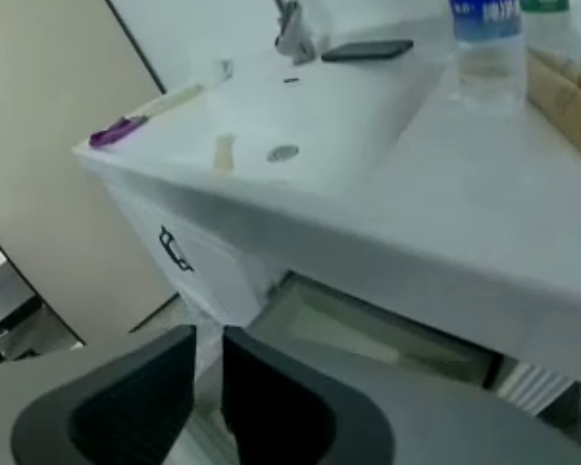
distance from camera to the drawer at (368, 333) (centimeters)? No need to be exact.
37 cm
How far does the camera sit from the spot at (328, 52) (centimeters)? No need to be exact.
49 cm
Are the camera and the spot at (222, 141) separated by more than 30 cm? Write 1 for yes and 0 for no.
1
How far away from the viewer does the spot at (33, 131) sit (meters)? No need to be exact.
0.77 m
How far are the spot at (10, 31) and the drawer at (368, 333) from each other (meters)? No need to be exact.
1.46 m
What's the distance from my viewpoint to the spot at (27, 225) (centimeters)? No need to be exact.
83 cm
